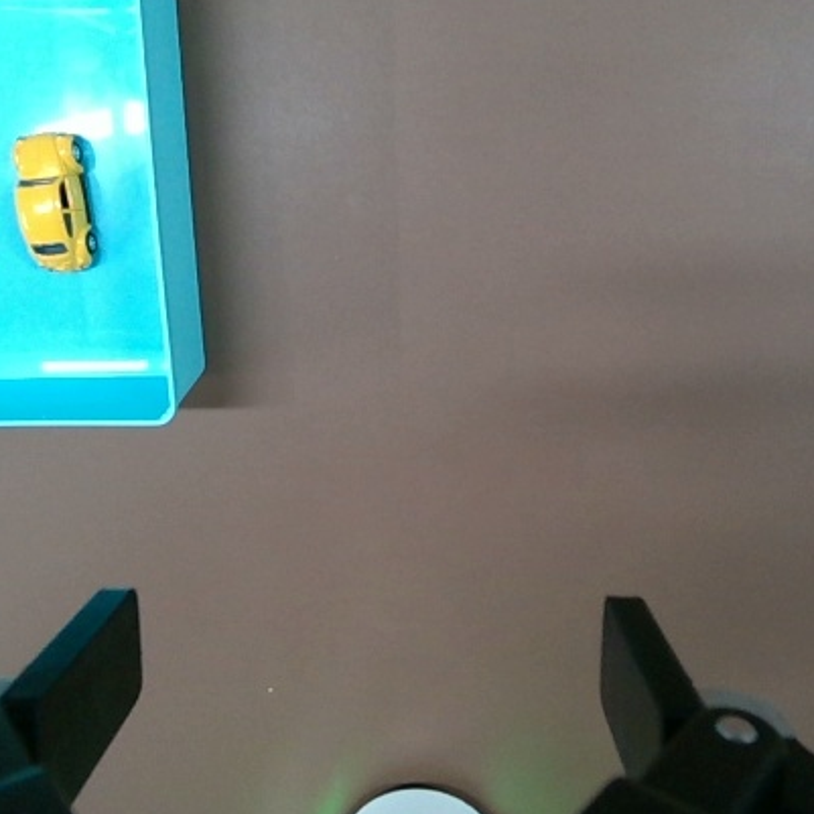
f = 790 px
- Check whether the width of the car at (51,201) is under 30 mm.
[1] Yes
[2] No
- [2]
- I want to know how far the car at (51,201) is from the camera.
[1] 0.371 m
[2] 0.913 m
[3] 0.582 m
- [3]
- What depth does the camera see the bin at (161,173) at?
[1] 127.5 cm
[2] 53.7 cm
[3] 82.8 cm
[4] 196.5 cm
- [2]
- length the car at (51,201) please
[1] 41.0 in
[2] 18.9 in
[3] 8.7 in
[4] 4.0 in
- [4]
